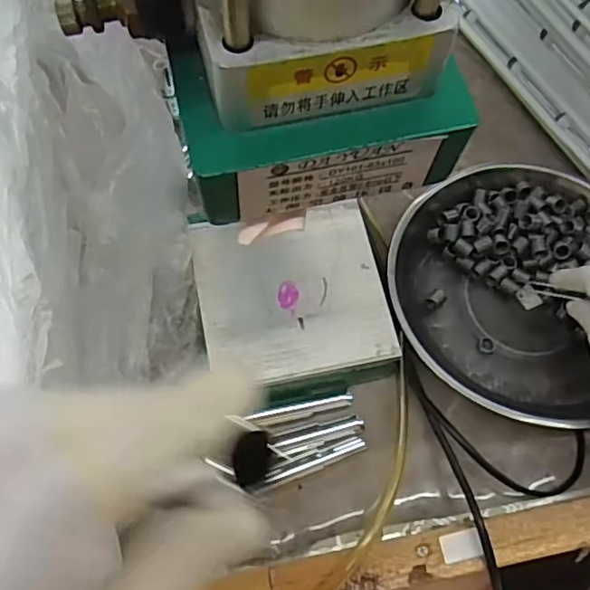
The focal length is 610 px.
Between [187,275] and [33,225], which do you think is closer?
[33,225]

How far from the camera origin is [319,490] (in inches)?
15.87

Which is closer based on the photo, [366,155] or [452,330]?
[366,155]

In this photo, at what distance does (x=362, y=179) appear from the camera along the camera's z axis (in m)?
0.21

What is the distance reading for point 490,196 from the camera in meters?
0.47

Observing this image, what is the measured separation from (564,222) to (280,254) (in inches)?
8.45

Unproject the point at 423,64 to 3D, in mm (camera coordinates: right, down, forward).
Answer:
(39, -70, 185)

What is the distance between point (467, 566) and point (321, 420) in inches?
4.86

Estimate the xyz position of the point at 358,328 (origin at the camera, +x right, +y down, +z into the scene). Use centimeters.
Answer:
(4.1, 2.2, 39.7)

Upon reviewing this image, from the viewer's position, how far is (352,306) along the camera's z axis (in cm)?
40.4

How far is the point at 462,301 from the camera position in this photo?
0.46 meters

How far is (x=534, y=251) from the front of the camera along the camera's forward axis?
0.45 meters

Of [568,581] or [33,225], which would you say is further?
[568,581]

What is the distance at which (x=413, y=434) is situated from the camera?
416 mm

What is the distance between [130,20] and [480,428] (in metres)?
0.34

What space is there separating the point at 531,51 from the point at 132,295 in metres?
0.38

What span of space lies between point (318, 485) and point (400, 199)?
0.23 m

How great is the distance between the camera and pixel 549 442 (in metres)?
0.42

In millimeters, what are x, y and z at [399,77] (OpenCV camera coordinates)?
(32, -67, 188)

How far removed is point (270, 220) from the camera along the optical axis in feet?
0.74

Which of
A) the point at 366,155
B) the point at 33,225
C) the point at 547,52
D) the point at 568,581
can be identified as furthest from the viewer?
the point at 568,581

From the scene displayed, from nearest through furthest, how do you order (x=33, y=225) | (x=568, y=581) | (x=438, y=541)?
(x=33, y=225), (x=438, y=541), (x=568, y=581)

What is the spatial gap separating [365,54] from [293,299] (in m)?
0.24
